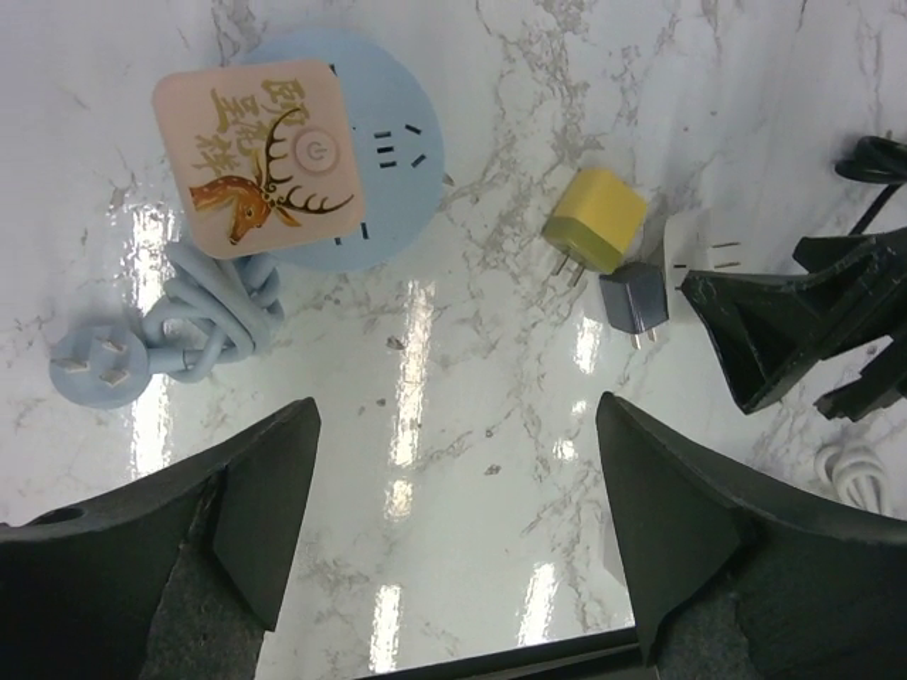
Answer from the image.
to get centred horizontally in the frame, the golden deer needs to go right.
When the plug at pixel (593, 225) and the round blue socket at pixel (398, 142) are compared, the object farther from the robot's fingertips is the plug.
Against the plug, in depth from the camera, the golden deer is closer.
